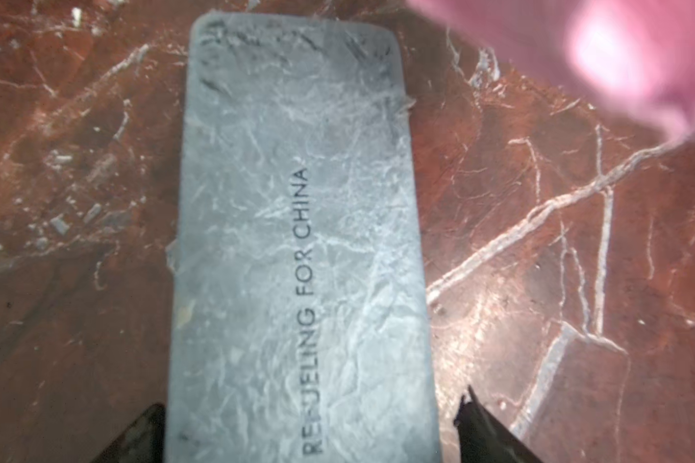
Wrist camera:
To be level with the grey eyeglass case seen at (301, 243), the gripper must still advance 1.4 centimeters.
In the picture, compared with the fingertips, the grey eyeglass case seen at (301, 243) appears higher.
